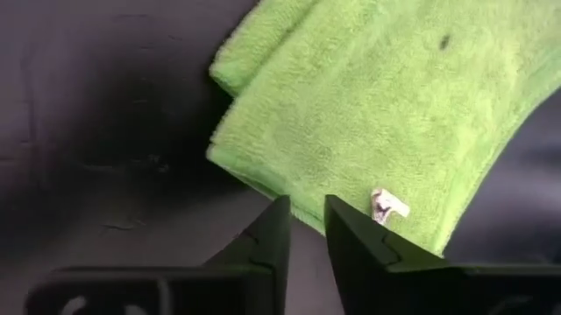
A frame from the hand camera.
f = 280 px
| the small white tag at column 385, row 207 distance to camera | 15 cm |
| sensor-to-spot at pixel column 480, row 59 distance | 16 cm |
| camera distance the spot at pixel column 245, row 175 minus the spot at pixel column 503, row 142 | -8 cm |
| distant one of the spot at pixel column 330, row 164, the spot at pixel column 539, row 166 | the spot at pixel column 539, row 166 |
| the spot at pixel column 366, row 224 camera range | 8 cm |
